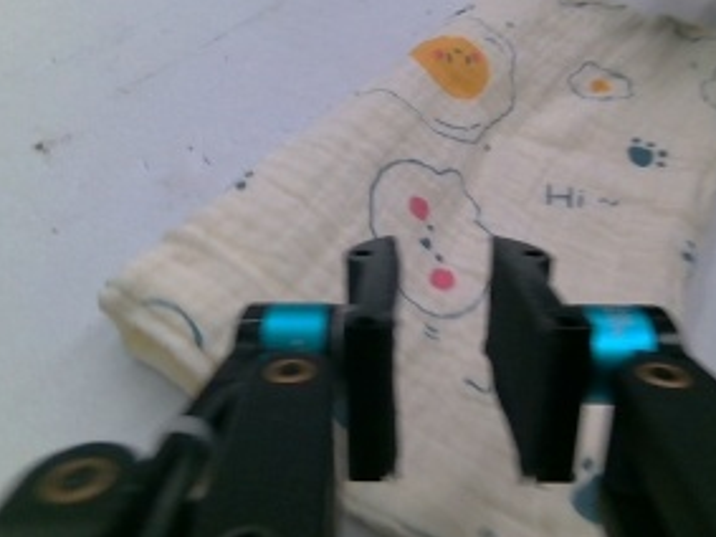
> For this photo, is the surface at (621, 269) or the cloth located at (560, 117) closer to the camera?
Depth-wise, of the surface at (621, 269) and the cloth located at (560, 117), the nearer is the surface at (621, 269).
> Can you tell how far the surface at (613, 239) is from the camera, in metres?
The z-distance from the camera to the surface at (613, 239) is 0.186 metres.
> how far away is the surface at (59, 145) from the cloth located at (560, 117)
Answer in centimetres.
Taking depth into account, the cloth located at (560, 117) and the surface at (59, 145) are 19.6 centimetres apart.
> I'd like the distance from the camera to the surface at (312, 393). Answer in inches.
The distance from the camera to the surface at (312, 393) is 2.6 inches.
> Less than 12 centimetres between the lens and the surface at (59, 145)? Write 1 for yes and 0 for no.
0
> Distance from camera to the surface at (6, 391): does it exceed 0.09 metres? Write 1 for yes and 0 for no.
1
